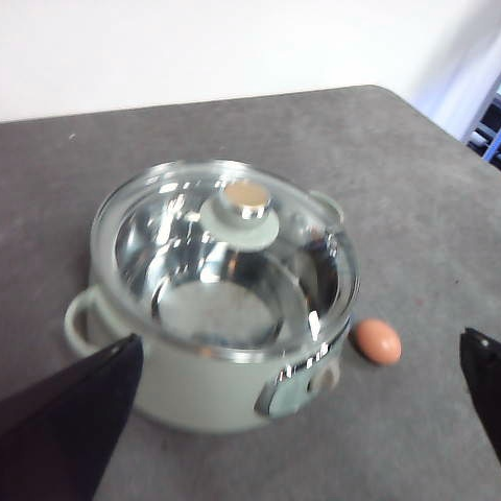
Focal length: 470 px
After mirroring the image left-to-right, which would appear higher, the brown egg seen at (376, 339) or the lid?
The lid.
If the brown egg seen at (376, 339) were slid straight up to the top edge of the photo, would it still be in the left half?
No.
Which side of the brown egg seen at (376, 339) needs a block so the lid can't slide sideways into it, right or left, from the camera's view?
Left.
If a banner gradually covered the image from the bottom up, which of the brown egg seen at (376, 339) or the lid would be hidden first?
The brown egg.
